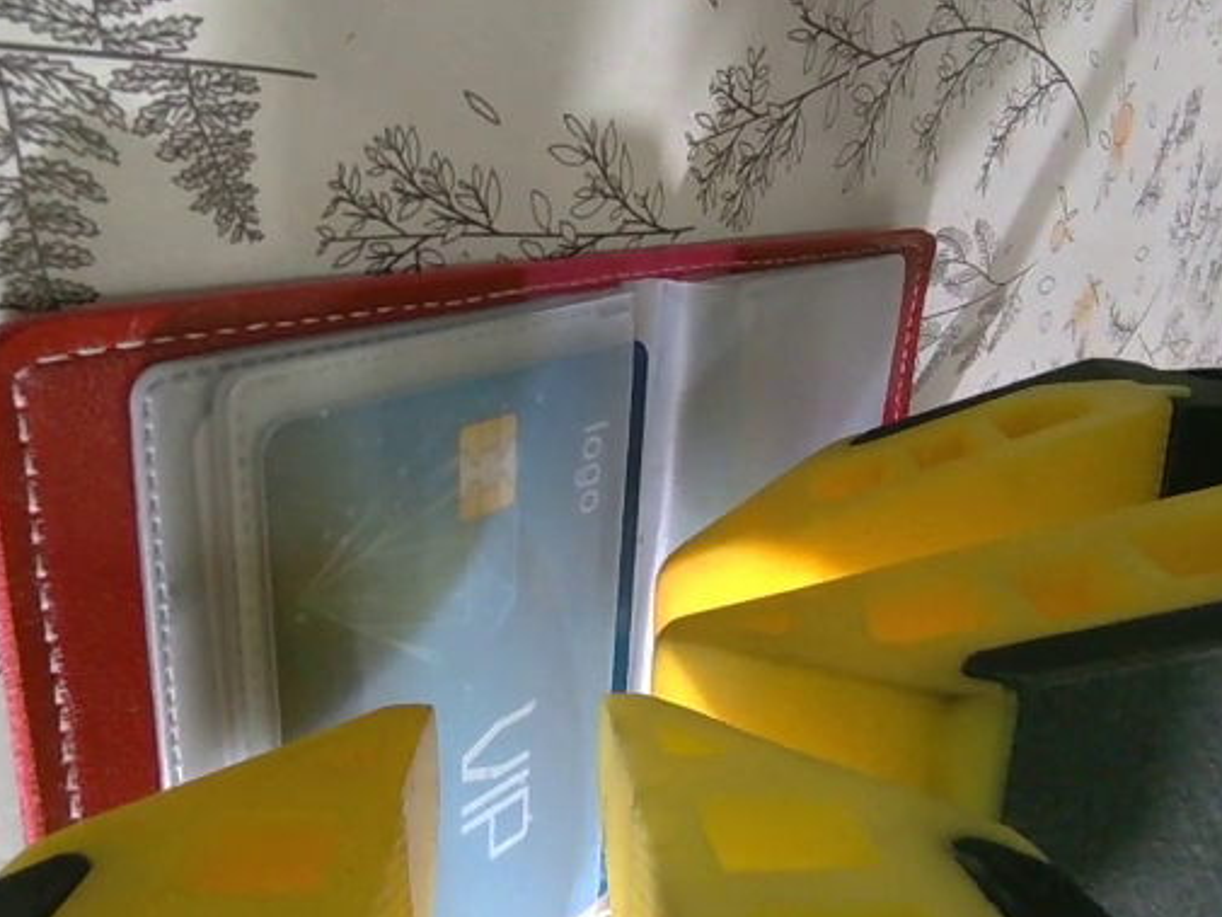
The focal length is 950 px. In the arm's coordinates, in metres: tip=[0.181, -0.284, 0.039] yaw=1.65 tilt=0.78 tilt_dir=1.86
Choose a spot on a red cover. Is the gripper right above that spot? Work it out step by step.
Red cover: at (49, 381)
Where the gripper would land: (404, 670)
Error right in the image ≈ -0.032 m
Error up in the image ≈ 0.041 m
Image right, in the arm's axes = (cos(yaw), sin(yaw)) = (cos(1.65), sin(1.65)) = (-0.079, 0.997)
Image up, in the arm's axes = (-sin(yaw), cos(yaw)) = (-0.997, -0.079)
Move = error right × image right + error up × image up = -0.032 × (-0.079, 0.997) + 0.041 × (-0.997, -0.079) = (-0.038, -0.035) m
Goal = tip + move = (0.181, -0.284) + (-0.038, -0.035) = (0.143, -0.319) m
Length of the move = √((-0.038)² + (-0.035)²) = 0.052 m
Lined up (within 0.02 m)? 0.052 ≥ 0.02, so no
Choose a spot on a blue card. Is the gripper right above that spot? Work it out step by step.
Blue card: at (441, 518)
Where the gripper would land: (404, 670)
Error right in the image ≈ 0.006 m
Error up in the image ≈ 0.017 m
Image right, in the arm's axes = (cos(yaw), sin(yaw)) = (cos(1.65), sin(1.65)) = (-0.079, 0.997)
Image up, in the arm's axes = (-sin(yaw), cos(yaw)) = (-0.997, -0.079)
Move = error right × image right + error up × image up = 0.006 × (-0.079, 0.997) + 0.017 × (-0.997, -0.079) = (-0.017, 0.005) m
Goal = tip + move = (0.181, -0.284) + (-0.017, 0.005) = (0.164, -0.279) m
Length of the move = √((-0.017)² + 0.005²) = 0.018 m
Lined up (within 0.02 m)? 0.018 < 0.02, so yes
